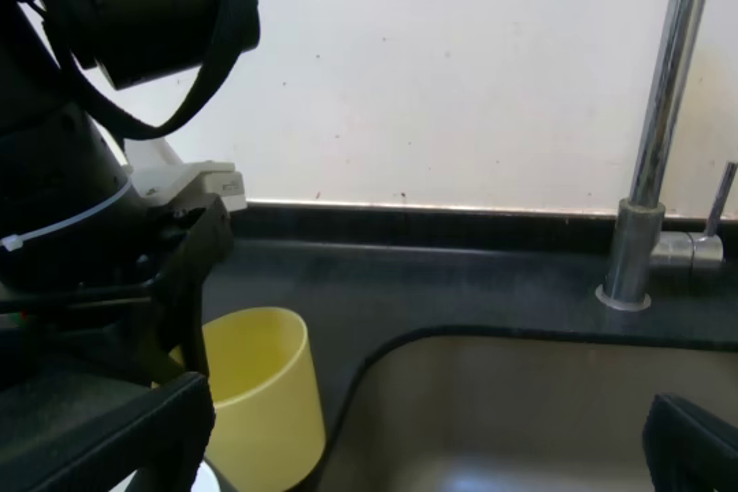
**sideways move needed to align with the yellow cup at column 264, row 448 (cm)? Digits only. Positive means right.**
-8.3

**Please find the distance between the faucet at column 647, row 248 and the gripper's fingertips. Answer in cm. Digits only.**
33.1

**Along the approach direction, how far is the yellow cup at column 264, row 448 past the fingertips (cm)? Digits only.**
7.7

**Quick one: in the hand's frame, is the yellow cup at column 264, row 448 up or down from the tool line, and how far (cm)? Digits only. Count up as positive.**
-11.5

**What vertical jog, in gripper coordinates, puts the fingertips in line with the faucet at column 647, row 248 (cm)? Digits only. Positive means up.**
-9.8

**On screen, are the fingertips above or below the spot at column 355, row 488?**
above

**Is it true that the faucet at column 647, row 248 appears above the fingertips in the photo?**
yes

